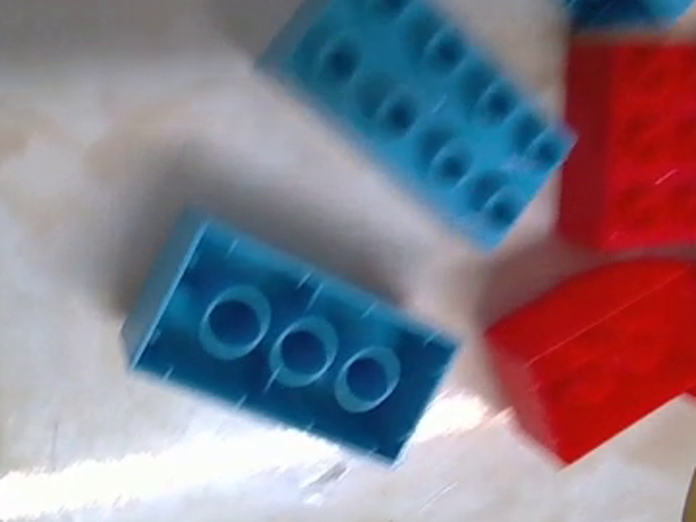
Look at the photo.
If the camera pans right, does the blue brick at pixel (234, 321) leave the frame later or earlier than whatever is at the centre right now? earlier
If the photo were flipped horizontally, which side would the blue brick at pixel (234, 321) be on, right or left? right
